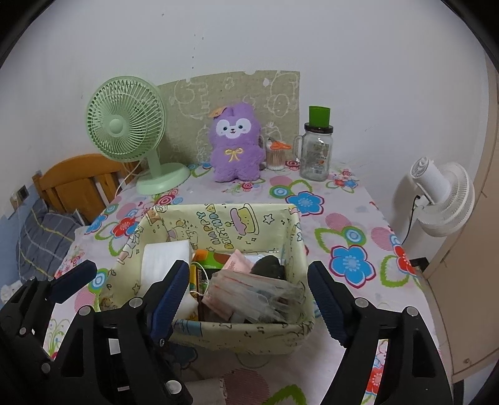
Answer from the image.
**Question:** Before I do anything, I need to know how wide the purple plush is.
**Answer:** 12.0 centimeters.

**Question:** Quick one: depth of the purple plush?
**Answer:** 45.2 centimeters.

**Question:** If you measured straight from the yellow cartoon-print fabric basket @ <212, 226> to the purple plush @ <238, 156> with a ruler, what would you get?
**Answer:** 25.7 centimeters.

